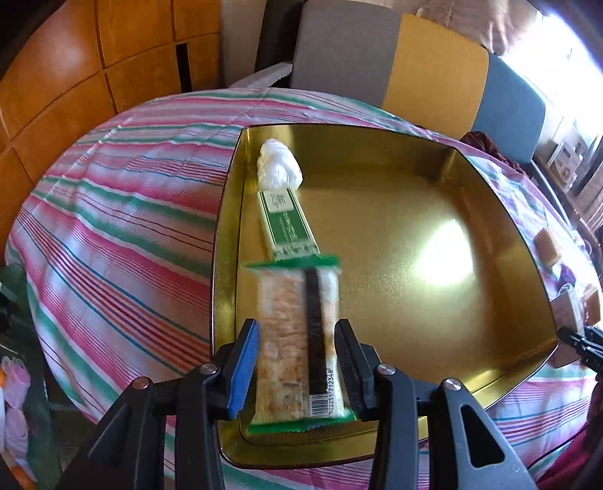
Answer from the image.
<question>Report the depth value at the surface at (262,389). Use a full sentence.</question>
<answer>By my estimate, the surface at (262,389) is 10.9 cm from the camera.</answer>
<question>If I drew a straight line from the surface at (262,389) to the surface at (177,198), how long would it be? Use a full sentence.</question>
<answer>As the crow flies, the surface at (262,389) to the surface at (177,198) is 21.2 cm.</answer>
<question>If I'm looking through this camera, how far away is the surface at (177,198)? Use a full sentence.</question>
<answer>The distance between the camera and the surface at (177,198) comes out to 22.4 cm.</answer>
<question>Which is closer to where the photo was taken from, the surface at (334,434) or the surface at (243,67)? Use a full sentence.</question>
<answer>Between the surface at (334,434) and the surface at (243,67), the one more in the foreground is the surface at (334,434).</answer>
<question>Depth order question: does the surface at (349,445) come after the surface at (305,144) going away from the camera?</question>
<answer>no</answer>
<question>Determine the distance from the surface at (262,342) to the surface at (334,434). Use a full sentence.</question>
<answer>The surface at (262,342) and the surface at (334,434) are 8.3 cm apart.</answer>
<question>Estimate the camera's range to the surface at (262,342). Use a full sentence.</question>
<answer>Relative to the camera, the surface at (262,342) sits at a depth of 11.2 cm.</answer>
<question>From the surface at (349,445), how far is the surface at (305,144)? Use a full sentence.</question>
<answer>A string stretched from the surface at (349,445) to the surface at (305,144) would measure 27.8 cm.</answer>
